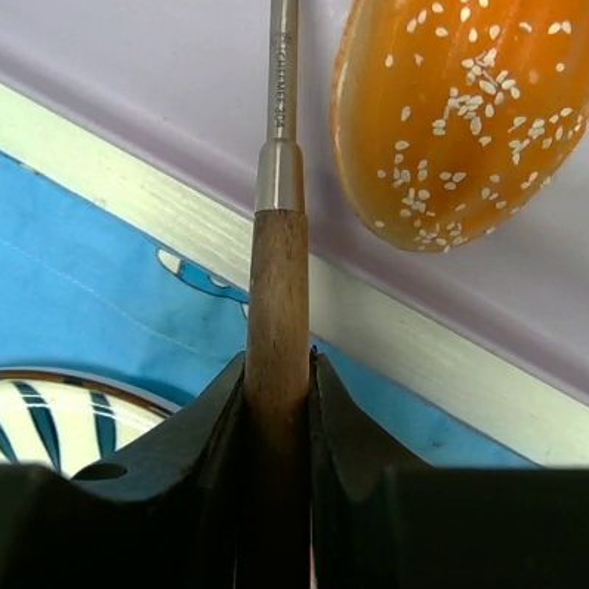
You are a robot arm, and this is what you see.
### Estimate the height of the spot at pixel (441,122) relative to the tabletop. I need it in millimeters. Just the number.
49

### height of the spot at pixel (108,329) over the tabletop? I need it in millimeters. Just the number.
0

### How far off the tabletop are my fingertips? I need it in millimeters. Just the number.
24

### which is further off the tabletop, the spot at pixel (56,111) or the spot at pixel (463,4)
spot at pixel (463,4)

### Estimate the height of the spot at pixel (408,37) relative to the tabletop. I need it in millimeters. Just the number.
47

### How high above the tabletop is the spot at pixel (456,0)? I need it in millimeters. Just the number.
50

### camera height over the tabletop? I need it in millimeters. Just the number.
162

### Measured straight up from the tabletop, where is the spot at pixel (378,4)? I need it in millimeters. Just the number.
40

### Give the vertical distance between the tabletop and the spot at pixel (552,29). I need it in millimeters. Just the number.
50

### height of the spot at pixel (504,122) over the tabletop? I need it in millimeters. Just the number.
49

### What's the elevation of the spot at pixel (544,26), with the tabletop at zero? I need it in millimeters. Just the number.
50

